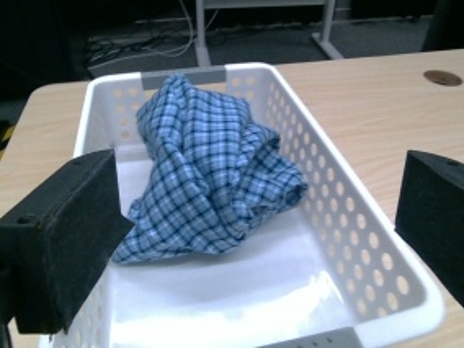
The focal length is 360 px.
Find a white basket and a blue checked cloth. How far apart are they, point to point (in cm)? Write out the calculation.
White basket: at (355, 226), depth ≈ 21.4 cm
Blue checked cloth: at (209, 172), depth ≈ 21.5 cm
Difference across the image ≈ 9.4 cm
Depth difference = 21.5 - 21.4 = 0.1 cm
Straight-line distance = √(difference across the image² + depth difference²) = √(9.4² + 0.1²) = 9.4 cm
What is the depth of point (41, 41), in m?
1.44
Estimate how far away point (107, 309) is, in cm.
22.4
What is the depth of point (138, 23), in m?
2.13
